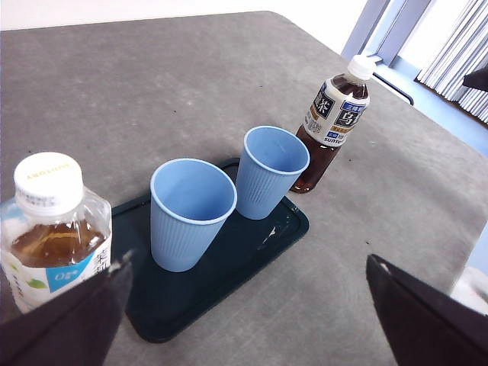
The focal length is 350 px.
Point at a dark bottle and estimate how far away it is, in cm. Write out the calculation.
Pixel: (333, 114)
Edge pixels: (309, 109), (349, 132)
Span in the image = √((349 - 309)² + (132 - 109)²) = 46 px
Real span ≈ 6.2 cm
Depth = focal length · real span / span in the image = 350 · 6.2 / 46 = 47.2 cm
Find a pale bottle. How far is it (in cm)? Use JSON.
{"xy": [49, 229], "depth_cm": 18.6}
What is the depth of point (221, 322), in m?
0.369
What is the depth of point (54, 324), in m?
0.082
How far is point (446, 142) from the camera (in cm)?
82.8
